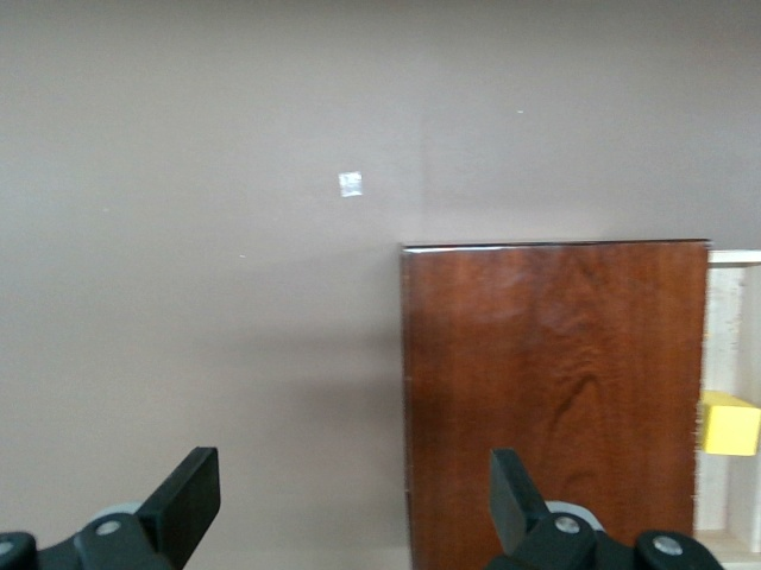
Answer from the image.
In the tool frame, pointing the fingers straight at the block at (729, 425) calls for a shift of 34.4 centimeters right and 9.3 centimeters down.
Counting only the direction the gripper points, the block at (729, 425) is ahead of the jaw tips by 27.2 centimeters.
